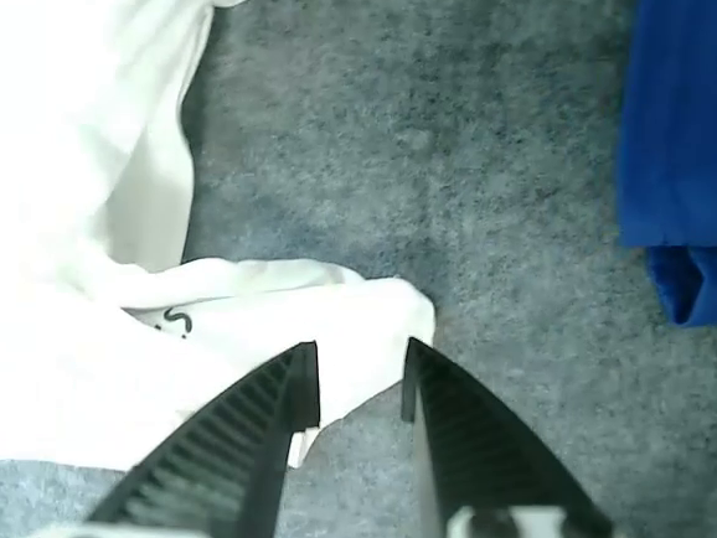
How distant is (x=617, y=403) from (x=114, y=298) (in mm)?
186

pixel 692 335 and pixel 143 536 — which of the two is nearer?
pixel 143 536

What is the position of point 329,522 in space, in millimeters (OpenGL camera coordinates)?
(-13, -109, -242)

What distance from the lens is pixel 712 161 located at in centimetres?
18.2

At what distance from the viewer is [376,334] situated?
18.9cm

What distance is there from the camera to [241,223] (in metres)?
0.21

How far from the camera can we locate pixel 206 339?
0.652 ft

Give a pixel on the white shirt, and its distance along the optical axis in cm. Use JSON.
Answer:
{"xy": [70, 151], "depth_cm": 16.5}

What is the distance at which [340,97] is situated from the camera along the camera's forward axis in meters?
0.19

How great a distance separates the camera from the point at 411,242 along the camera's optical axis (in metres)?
0.20

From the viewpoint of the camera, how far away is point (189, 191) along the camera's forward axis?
0.20 metres

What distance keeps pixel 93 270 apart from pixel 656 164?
0.18 m

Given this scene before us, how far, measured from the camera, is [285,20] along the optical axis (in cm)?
18.5

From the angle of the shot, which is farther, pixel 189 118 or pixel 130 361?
pixel 189 118

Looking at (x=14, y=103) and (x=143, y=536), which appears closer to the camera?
(x=143, y=536)

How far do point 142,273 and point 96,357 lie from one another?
0.03 metres

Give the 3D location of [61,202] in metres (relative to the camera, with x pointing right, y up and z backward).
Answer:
(-0.088, 0.020, -0.166)

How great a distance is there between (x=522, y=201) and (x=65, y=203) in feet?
0.49
